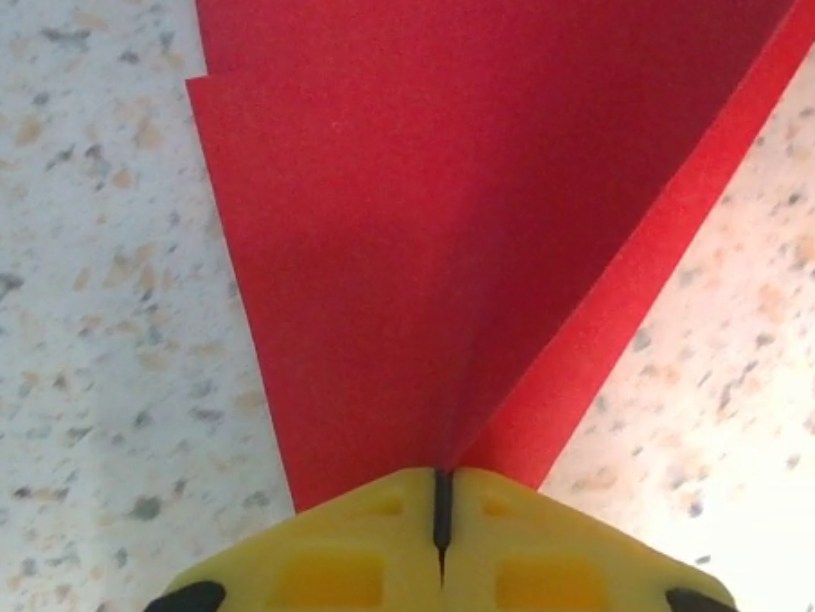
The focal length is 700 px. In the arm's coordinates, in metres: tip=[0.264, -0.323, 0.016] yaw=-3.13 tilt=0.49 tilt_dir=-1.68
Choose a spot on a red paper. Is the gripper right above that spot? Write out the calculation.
Red paper: pixel (481, 27)
Spot straight below the gripper: (442, 496)
Gap right in the image ≈ 0.005 m
Gap up in the image ≈ 0.065 m
Image right, in the arm's axes = (cos(yaw), sin(yaw)) = (cos(-3.13), sin(-3.13)) = (-1.000, -0.012)
Image up, in the arm's axes = (-sin(yaw), cos(yaw)) = (0.012, -1.000)
Move = gap right × image right + gap up × image up = 0.005 × (-1.000, -0.012) + 0.065 × (0.012, -1.000) = (-0.004, -0.065) m
Target = tip + move = (0.264, -0.323) + (-0.004, -0.065) = (0.260, -0.388) m
Length of the move = √((-0.004)² + (-0.065)²) = 0.065 m
Lined up (within 0.02 m)? 0.065 ≥ 0.02, so no
